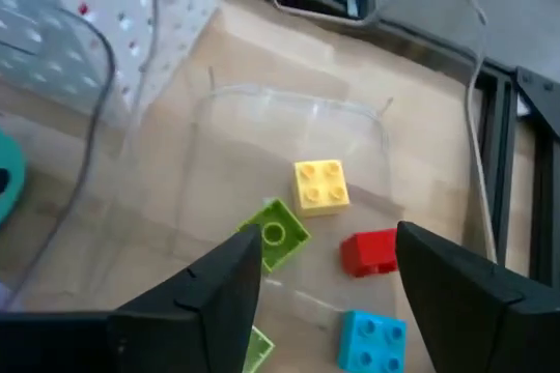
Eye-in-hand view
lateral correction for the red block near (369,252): Right
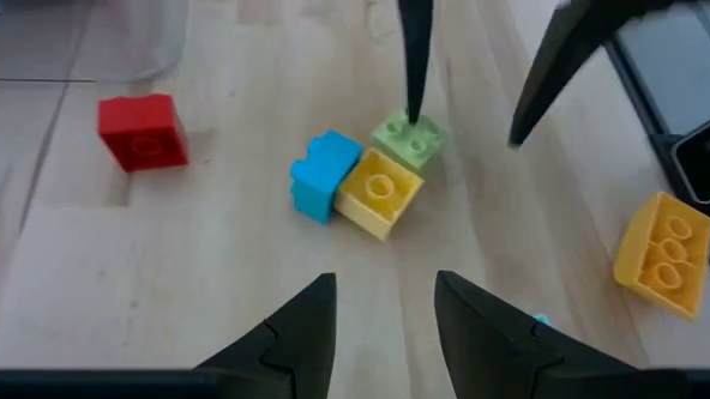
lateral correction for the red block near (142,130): Left
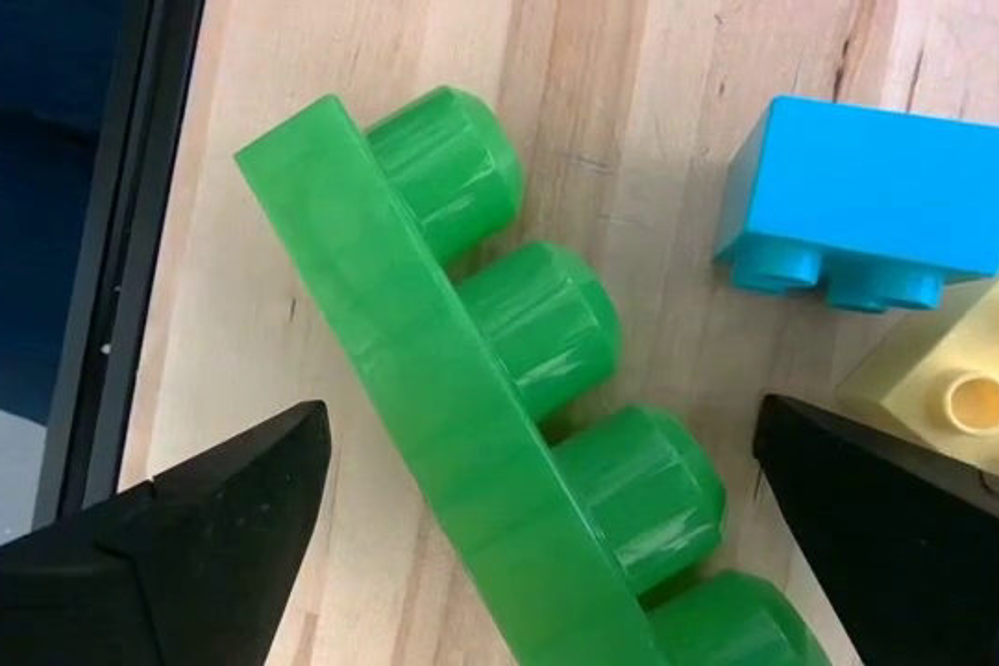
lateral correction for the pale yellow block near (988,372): Right
